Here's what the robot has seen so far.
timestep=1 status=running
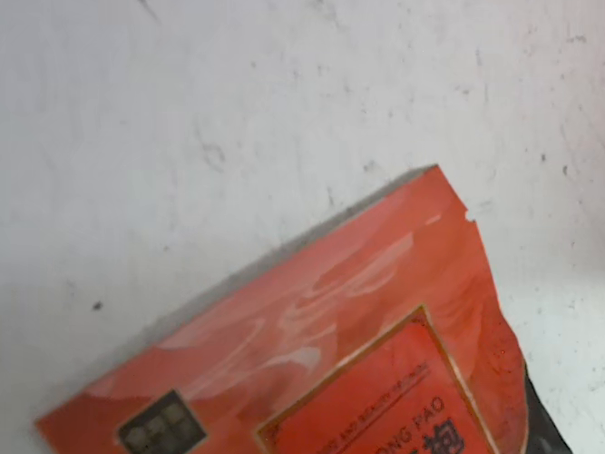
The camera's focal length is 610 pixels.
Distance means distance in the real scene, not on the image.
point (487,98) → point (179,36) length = 6.1 cm.
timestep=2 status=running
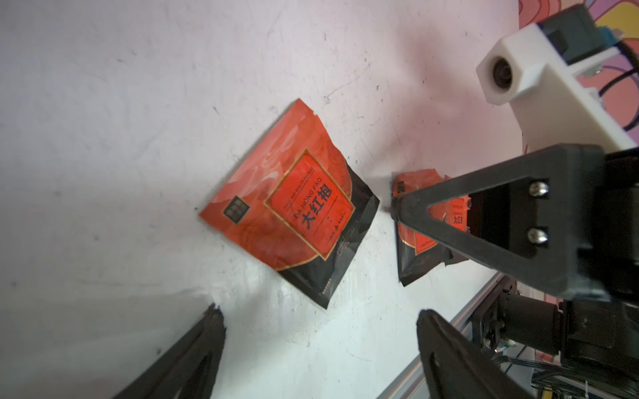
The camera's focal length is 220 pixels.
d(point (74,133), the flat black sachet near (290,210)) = 8.2 cm.
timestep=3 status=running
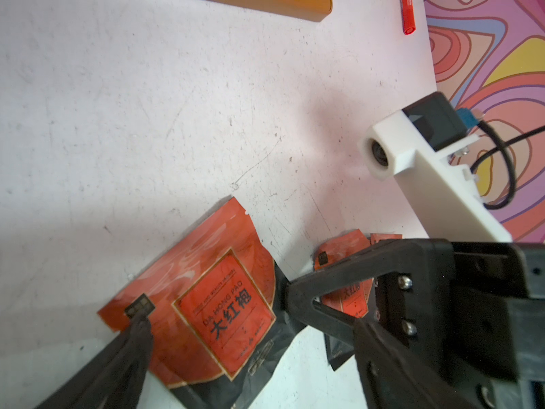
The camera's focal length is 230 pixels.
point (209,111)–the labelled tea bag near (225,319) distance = 10.4 cm.
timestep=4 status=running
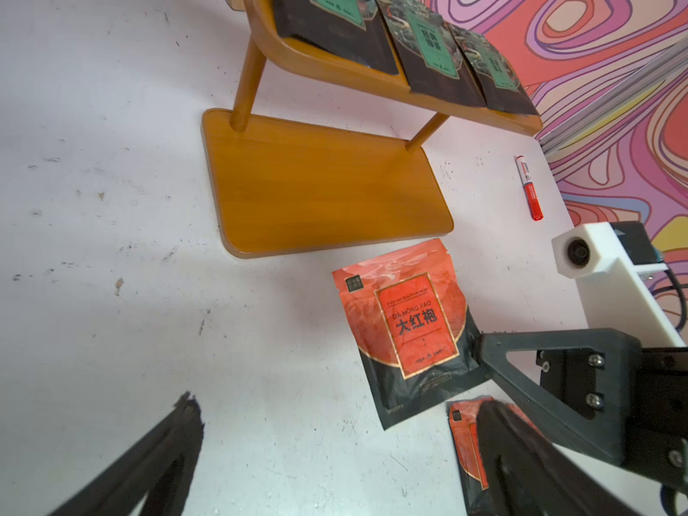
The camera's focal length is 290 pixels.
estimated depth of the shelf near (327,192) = 29.1 cm.
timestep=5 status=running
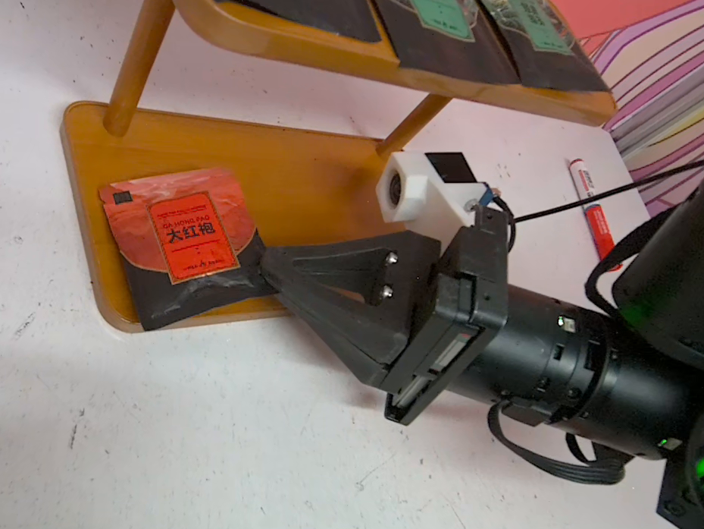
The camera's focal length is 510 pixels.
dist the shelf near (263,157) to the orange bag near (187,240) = 11.5 cm.
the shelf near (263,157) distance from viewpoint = 35.7 cm.
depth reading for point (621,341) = 27.3 cm.
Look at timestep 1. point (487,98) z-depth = 12.8 cm.
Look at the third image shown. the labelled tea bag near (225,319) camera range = 11.5 cm.
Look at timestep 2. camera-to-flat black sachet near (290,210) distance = 11.6 cm.
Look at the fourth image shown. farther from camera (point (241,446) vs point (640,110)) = Point (640,110).
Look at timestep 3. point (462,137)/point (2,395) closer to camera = Point (2,395).
